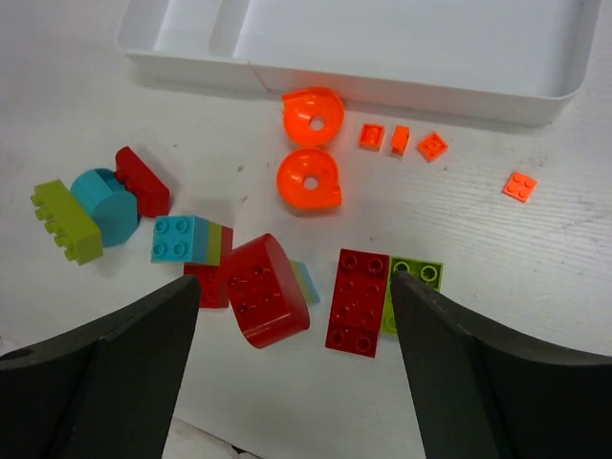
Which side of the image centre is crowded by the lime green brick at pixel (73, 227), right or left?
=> left
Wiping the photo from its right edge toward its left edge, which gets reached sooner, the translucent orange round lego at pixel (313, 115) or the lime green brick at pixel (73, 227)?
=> the translucent orange round lego
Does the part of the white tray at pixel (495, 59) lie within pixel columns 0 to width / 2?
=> no
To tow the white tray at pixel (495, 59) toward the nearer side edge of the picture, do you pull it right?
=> yes
